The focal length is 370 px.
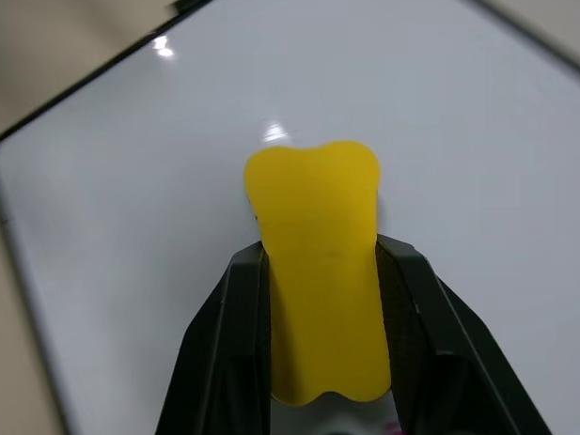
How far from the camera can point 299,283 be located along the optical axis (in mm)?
90

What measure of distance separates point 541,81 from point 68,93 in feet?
0.589

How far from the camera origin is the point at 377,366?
0.278 feet

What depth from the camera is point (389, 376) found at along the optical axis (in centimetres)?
8.4

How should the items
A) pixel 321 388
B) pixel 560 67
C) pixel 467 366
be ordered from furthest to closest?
pixel 560 67 > pixel 321 388 > pixel 467 366

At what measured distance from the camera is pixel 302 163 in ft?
0.330

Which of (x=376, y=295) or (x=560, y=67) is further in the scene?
(x=560, y=67)

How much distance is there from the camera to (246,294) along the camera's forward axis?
7.3cm

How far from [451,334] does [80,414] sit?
0.360 ft

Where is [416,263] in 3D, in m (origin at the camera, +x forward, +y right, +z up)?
(0.080, 0.027, -0.010)

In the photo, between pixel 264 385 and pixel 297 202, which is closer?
pixel 264 385

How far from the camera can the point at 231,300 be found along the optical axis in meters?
0.071

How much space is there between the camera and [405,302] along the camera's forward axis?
0.073 meters

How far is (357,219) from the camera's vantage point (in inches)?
3.73

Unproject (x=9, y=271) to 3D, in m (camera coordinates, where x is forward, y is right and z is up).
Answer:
(0.131, -0.101, -0.019)

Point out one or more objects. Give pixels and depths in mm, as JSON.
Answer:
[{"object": "eraser", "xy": [323, 287], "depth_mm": 89}]

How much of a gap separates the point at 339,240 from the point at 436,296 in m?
0.029
